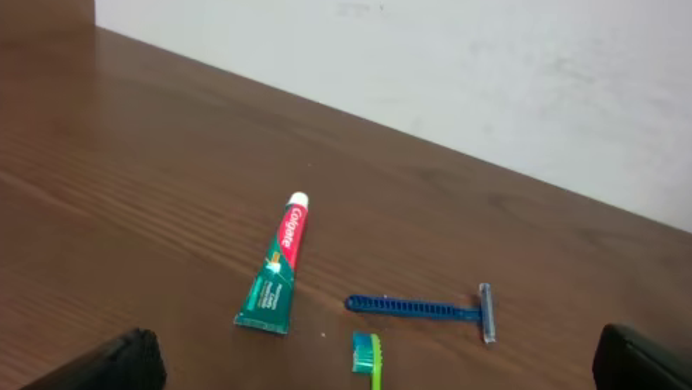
[INFO] nearest pick (point (474, 206), point (563, 342)): point (563, 342)
[INFO] farther from lens, point (585, 235) or point (377, 334): point (585, 235)
[INFO] point (477, 133) distance to camera: 594 millimetres
